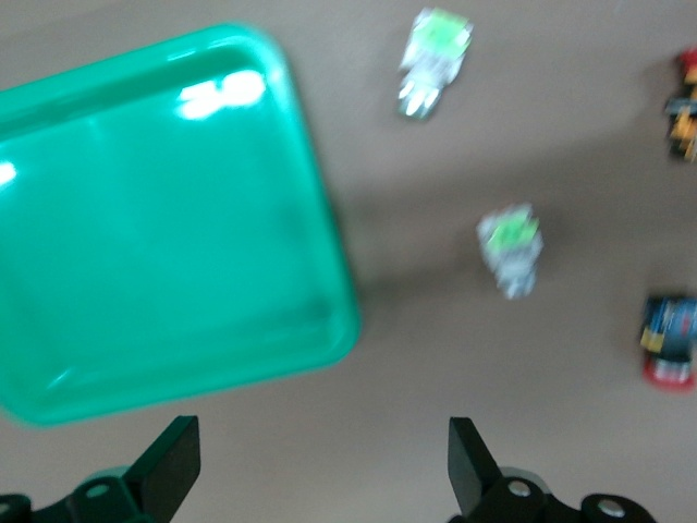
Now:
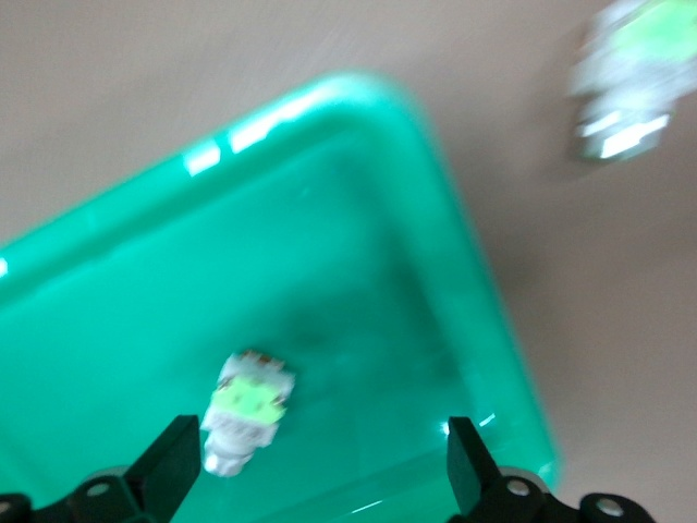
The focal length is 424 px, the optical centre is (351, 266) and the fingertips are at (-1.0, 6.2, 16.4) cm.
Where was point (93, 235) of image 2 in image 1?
[57, 102]
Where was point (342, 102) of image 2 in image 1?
[242, 44]
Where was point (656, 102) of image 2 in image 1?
[431, 80]
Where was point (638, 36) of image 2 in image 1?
[426, 36]
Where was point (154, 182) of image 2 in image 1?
[112, 67]
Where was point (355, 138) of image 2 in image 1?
[249, 72]
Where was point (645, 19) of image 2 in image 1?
[427, 26]
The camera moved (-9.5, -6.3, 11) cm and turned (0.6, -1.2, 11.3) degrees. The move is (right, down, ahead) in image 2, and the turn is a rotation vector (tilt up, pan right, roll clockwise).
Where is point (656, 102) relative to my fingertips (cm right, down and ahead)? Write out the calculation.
Same point in image 1: (431, 80)
Lens distortion: small
Corrected for the turn = (431, 80) rotated by (-0.6, 1.2, -11.3) degrees = (402, 72)
Shift in x = 402 - 656 = -254 px
Pixels from centre = 402 - 351 = 51 px
Depth = (focal length * move right - pixels from centre * move ahead) / shift = (424 * (-9.5) - 51 * 11) / (-254) = (-4028 - 561) / (-254) = -4589 / (-254) = 18.1 cm
Right of the camera: about 13.2 cm
Down from the camera: about -7.1 cm
From the fingertips = (right, down, depth) - fingertips = (13.2, -7.1, 18.1) - (-1.0, 6.2, 16.4) = (14.2, -13.3, 1.7) cm
Between the fingers? no
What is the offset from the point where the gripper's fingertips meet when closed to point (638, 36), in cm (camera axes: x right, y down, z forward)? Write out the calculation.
Same point in image 1: (426, 36)
Lens distortion: small
Corrected for the turn = (426, 36) rotated by (-0.6, 1.2, -11.3) degrees = (389, 30)
Shift in x = 389 - 638 = -249 px
Pixels from centre = 389 - 351 = 38 px
Depth = (focal length * move right - pixels from centre * move ahead) / shift = (424 * (-9.5) - 38 * 11) / (-249) = (-4028 - 418) / (-249) = -4446 / (-249) = 17.9 cm
Right of the camera: about 12.3 cm
Down from the camera: about -9.8 cm
From the fingertips = (right, down, depth) - fingertips = (12.3, -9.8, 17.9) - (-1.0, 6.2, 16.4) = (13.3, -16.0, 1.5) cm
Between the fingers? no
